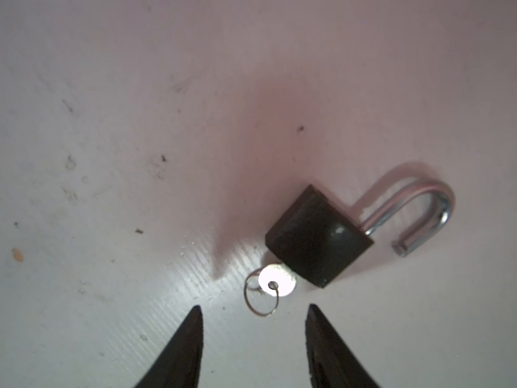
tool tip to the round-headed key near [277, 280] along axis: 1.3 cm
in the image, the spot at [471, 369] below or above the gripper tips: Below
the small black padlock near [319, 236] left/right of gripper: Right
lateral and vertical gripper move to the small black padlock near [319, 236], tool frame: Right by 2.7 cm and up by 3.6 cm
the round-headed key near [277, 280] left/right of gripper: Right
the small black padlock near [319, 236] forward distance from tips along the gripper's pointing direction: 0.6 cm
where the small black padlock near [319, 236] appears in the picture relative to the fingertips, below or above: Above
